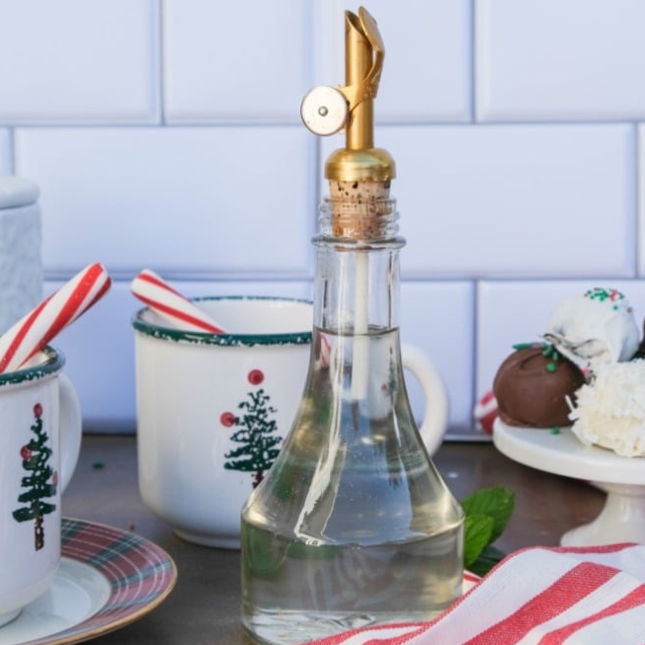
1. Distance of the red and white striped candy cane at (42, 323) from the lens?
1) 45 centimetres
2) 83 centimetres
2)
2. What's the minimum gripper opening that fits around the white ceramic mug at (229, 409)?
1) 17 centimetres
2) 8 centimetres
2)
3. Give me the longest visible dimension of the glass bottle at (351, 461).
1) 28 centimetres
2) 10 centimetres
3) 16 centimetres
3)
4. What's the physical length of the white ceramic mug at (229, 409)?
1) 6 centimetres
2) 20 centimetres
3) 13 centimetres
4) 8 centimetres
3)
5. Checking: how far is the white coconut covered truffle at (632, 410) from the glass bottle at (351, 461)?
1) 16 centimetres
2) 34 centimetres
1)
